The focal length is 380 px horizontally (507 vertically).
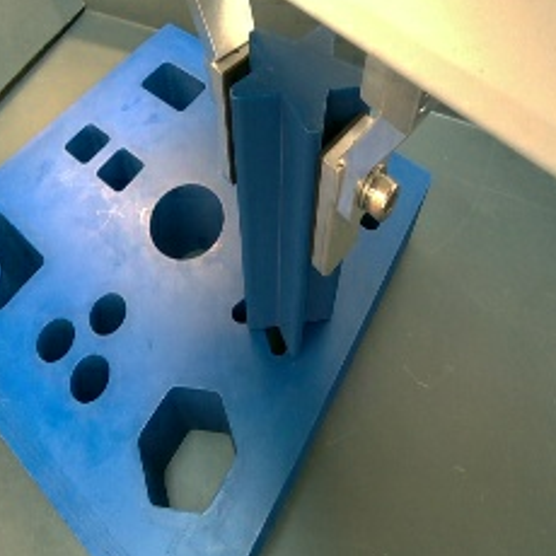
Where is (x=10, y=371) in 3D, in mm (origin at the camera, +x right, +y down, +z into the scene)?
(-129, 34, 178)

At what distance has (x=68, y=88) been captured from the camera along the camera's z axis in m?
0.35

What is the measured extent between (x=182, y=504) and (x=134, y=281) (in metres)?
0.09

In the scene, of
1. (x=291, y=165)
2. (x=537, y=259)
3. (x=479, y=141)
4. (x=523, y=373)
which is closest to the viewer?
(x=291, y=165)

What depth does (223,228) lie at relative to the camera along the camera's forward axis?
0.22 m

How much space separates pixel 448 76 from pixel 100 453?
0.17 m

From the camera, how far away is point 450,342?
9.65 inches

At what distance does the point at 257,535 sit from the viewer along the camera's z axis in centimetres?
15.2

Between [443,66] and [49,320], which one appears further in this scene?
[49,320]

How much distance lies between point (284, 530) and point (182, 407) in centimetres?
7.2

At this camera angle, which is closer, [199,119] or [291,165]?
[291,165]

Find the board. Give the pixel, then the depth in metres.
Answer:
(303, 414), 0.173 metres

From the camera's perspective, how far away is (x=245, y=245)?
5.94 inches

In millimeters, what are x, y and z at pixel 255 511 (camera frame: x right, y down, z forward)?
(-10, 73, 156)

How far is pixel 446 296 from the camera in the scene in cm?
26.0

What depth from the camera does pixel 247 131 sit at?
122 millimetres

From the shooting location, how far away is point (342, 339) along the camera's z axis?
0.19 metres

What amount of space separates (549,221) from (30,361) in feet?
1.16
